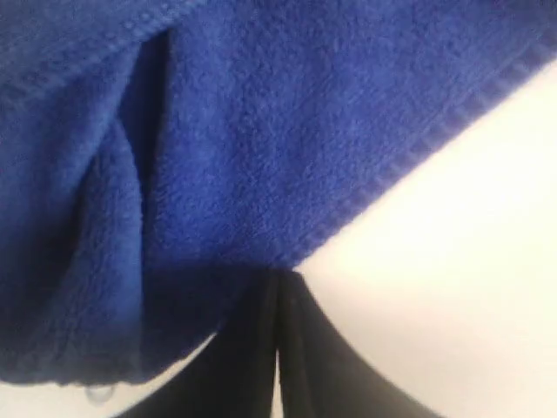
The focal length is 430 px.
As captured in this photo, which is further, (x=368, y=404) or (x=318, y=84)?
(x=318, y=84)

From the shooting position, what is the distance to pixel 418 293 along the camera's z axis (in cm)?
12.3

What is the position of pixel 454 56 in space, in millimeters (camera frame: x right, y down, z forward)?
(43, -32, 104)

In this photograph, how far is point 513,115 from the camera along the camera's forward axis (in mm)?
104

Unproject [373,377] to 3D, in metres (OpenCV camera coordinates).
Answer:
(0.016, 0.030, 0.070)

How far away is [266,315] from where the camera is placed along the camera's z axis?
0.298 ft

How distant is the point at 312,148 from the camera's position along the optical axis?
10.8 centimetres

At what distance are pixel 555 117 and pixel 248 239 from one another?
79mm

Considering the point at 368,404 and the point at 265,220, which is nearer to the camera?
the point at 368,404

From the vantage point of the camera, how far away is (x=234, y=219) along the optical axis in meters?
0.11

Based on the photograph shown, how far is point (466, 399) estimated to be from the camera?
128 millimetres

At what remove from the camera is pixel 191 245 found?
0.11 m

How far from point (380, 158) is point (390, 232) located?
23 millimetres

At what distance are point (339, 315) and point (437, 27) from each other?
0.275ft

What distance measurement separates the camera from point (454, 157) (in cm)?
11.0

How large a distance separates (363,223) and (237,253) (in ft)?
0.12

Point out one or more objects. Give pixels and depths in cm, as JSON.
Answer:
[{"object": "stitched hem", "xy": [418, 153], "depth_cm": 10.9}]
